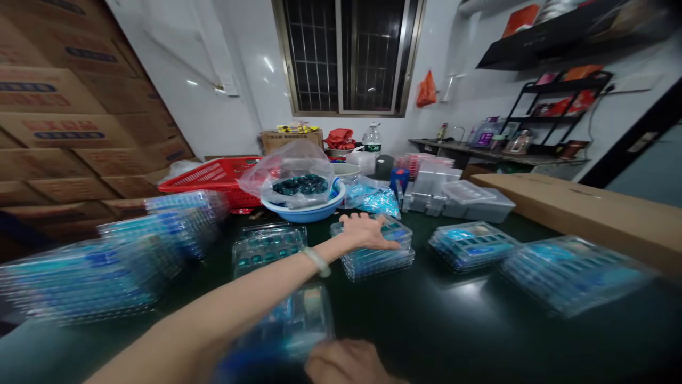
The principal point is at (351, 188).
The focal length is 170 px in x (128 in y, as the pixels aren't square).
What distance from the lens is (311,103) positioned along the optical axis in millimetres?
2071

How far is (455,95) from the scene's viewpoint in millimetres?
1904

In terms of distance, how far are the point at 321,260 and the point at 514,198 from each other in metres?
0.762

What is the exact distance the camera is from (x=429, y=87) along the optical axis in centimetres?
193.1

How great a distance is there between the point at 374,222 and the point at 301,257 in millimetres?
160

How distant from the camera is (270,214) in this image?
0.617m

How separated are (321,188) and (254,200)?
32.9cm

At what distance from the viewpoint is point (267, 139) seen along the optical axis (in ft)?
3.918

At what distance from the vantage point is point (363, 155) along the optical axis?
3.250 ft

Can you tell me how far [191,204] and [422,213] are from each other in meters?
0.735

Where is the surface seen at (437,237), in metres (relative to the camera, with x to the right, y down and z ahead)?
(0.214, 0.163, 0.421)

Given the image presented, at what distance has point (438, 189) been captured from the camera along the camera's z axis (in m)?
0.566

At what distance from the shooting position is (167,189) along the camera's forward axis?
53.2cm

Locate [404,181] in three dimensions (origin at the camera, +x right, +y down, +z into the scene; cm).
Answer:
(22.1, -4.1, 71.4)

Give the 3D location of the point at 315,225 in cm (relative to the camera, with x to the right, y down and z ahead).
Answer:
(-14.1, 18.8, 64.3)

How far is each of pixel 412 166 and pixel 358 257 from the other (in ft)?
2.271

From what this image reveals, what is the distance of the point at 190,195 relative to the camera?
47.5 centimetres
